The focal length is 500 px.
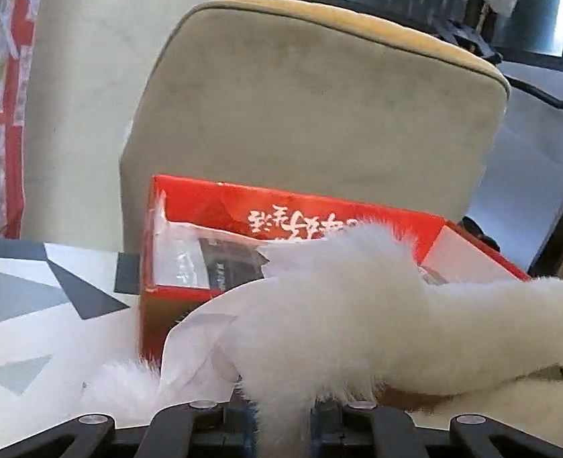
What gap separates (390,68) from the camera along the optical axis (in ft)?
1.622

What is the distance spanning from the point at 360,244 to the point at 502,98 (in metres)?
0.492

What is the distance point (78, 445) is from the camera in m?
0.079

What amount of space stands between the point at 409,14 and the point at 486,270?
5.965 feet

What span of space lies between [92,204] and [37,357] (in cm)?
140.9

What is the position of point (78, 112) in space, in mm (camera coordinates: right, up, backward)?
(-670, 395, -1547)

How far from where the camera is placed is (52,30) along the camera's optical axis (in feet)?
4.694

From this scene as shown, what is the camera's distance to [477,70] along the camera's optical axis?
513mm

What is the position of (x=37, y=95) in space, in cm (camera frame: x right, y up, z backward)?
(-80.5, 45.3, -148.8)

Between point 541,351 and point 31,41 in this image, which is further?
point 31,41

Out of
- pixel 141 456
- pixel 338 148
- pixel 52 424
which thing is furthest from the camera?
pixel 338 148

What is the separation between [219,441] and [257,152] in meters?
0.467

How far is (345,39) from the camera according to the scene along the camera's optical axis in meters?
0.471

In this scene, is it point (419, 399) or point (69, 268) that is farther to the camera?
point (69, 268)

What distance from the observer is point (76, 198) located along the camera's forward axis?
1648 millimetres

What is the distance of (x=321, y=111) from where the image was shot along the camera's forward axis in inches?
20.37

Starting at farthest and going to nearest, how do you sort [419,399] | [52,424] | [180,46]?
[180,46] → [52,424] → [419,399]

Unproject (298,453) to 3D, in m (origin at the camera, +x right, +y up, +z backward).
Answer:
(0.005, -0.059, -0.123)

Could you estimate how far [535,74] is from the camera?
1549mm

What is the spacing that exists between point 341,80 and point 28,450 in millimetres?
476

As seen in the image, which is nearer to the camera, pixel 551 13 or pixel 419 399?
pixel 419 399

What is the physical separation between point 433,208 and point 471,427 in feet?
1.884

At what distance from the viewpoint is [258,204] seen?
0.464 meters
